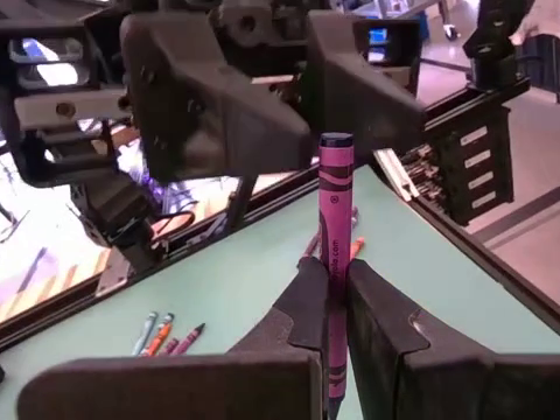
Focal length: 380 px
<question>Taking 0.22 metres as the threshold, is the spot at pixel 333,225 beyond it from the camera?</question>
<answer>No.</answer>
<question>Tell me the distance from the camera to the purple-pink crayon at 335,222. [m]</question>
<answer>Close to 0.094 metres.</answer>
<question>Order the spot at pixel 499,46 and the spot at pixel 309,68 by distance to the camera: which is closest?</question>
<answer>The spot at pixel 309,68, I think.</answer>
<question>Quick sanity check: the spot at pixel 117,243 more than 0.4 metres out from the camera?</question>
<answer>Yes.</answer>
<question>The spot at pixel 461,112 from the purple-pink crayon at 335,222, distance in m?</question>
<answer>Somewhere around 0.537 metres.</answer>
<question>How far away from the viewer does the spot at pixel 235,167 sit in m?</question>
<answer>0.133 metres or so.</answer>
